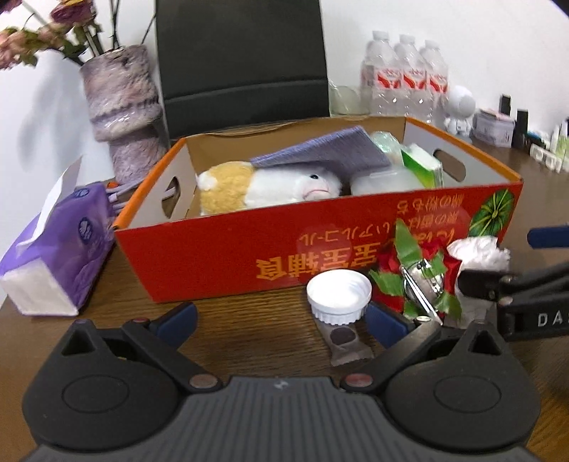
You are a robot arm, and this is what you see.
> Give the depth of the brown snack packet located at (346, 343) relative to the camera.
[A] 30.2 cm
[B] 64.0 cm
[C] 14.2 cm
[C] 14.2 cm
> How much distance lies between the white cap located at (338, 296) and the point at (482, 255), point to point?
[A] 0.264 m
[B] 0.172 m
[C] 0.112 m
[C] 0.112 m
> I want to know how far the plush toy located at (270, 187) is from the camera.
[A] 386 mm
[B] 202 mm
[B] 202 mm
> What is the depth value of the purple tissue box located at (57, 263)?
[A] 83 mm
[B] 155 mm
[B] 155 mm
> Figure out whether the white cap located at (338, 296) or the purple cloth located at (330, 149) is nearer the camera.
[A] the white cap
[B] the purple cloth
[A] the white cap
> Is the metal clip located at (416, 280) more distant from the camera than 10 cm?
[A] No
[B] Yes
[B] Yes
